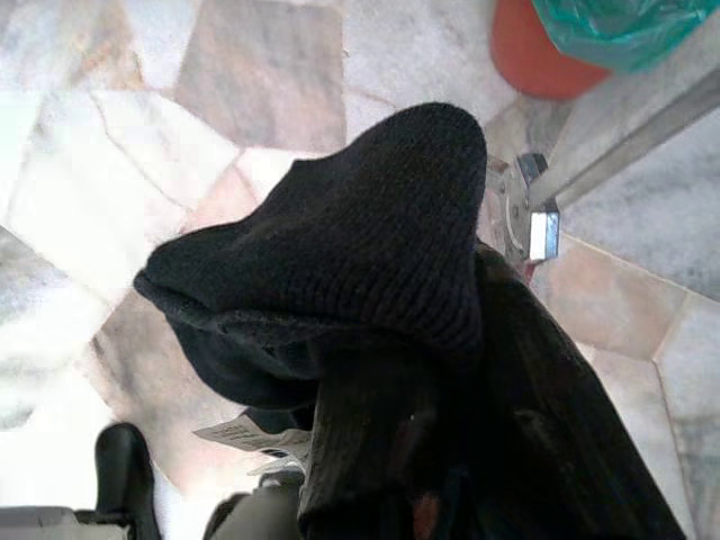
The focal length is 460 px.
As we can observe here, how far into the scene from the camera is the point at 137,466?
60.6 centimetres

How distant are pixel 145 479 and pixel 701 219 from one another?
0.89 metres

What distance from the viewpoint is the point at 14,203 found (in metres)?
0.70

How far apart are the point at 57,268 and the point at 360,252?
774mm

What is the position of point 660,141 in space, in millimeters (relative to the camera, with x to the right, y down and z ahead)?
(125, -51, 190)

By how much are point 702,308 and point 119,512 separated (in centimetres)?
85.4

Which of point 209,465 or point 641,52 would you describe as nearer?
point 641,52

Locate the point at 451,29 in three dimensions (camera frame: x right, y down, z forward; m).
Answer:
(0.145, -0.377, 0.731)

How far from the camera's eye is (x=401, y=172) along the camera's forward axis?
6.5 centimetres

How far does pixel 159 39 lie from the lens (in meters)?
0.74

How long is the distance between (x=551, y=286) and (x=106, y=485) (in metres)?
0.67

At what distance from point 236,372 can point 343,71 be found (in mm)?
702

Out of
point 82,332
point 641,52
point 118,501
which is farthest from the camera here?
point 82,332

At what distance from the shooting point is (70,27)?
2.469ft

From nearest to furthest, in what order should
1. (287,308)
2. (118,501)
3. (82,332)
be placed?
(287,308), (118,501), (82,332)

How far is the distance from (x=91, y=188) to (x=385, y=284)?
782 mm

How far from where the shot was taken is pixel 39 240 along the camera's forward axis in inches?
27.19

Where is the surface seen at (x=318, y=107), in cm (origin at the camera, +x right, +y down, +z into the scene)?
(-6.7, -24.5, 71.3)

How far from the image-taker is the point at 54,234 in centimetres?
69.1

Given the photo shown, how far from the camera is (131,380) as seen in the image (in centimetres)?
64.7

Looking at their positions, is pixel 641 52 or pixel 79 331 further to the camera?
pixel 79 331

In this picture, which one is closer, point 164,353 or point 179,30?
point 164,353

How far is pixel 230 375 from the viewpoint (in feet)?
0.35
